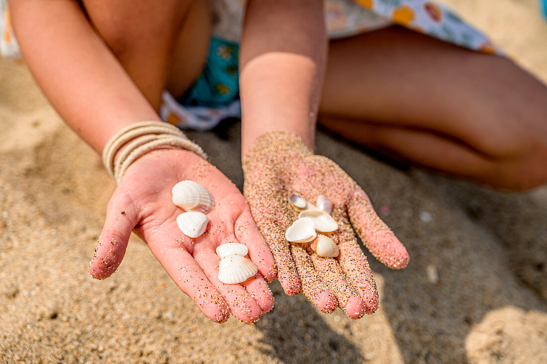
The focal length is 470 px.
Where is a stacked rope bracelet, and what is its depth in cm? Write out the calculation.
Location: (142, 145)
Edge pixels: (102, 155), (184, 135)
Size in the image = √((184 - 102)² + (155 - 135)²) = 84 px
Physical size ≈ 5.6 cm
Distance from the camera = focal length × physical size / size in the image = 470 × 5.6 / 84 = 31.3 cm
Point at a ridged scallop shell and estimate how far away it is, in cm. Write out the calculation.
Location: (192, 197)
Edge pixels: (172, 189), (214, 206)
Size in the image = √((214 - 172)² + (206 - 189)²) = 45 px
Physical size ≈ 2.8 cm
Distance from the camera = focal length × physical size / size in the image = 470 × 2.8 / 45 = 29.2 cm
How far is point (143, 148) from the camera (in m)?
0.301
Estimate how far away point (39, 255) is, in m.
0.351
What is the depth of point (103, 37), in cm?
35.0
